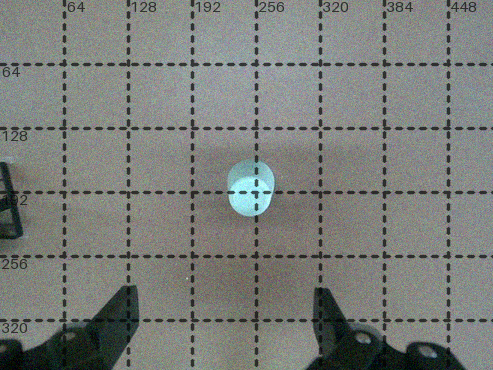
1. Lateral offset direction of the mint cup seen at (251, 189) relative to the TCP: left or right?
right
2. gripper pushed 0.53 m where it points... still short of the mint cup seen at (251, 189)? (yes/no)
no
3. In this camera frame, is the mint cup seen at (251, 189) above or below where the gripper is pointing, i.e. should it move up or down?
up
